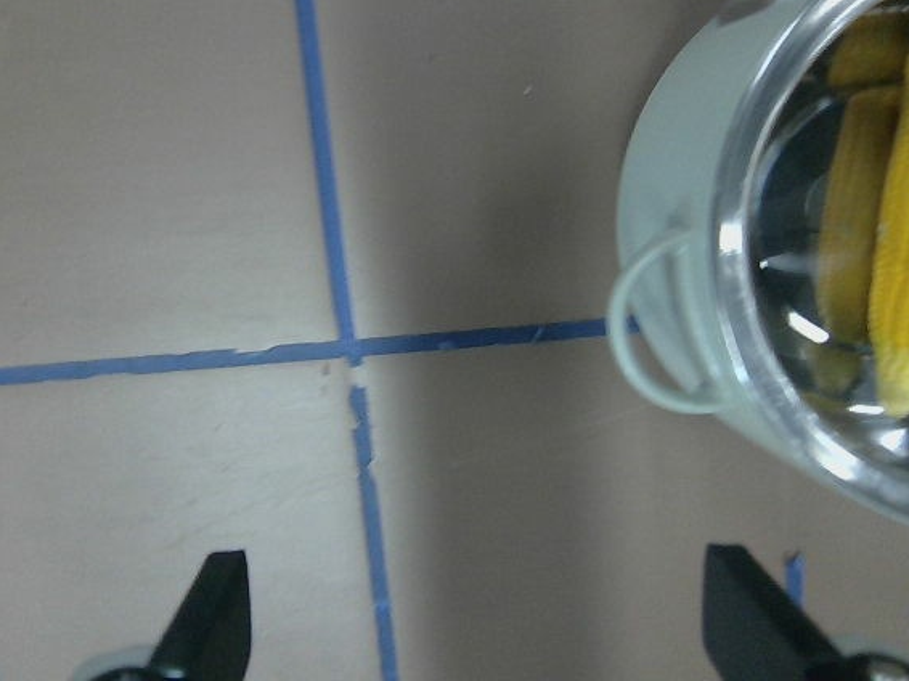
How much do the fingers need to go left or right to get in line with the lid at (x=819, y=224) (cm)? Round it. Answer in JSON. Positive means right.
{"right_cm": 18}
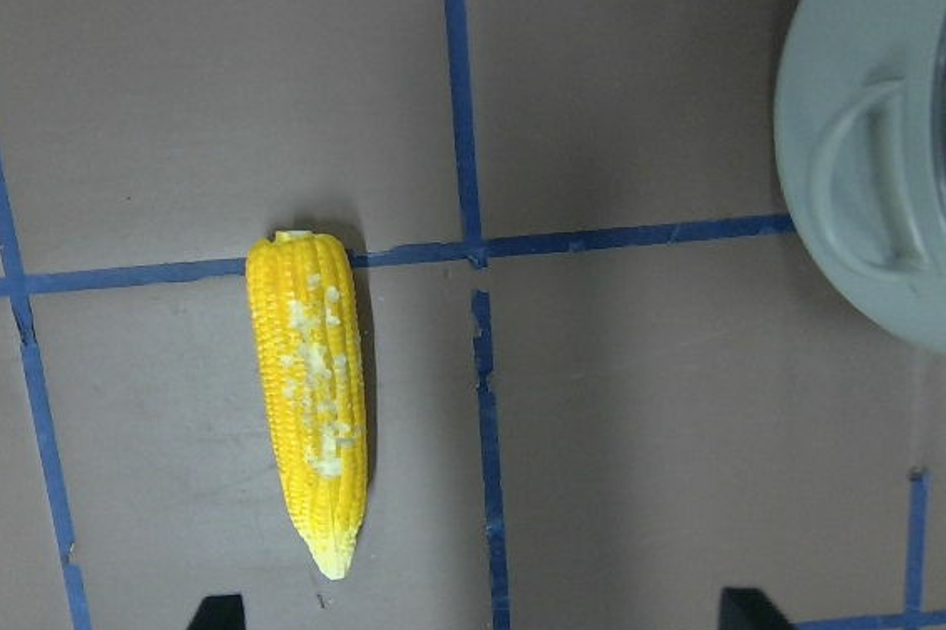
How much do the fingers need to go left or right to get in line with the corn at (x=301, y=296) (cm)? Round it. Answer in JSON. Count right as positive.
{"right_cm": -7}
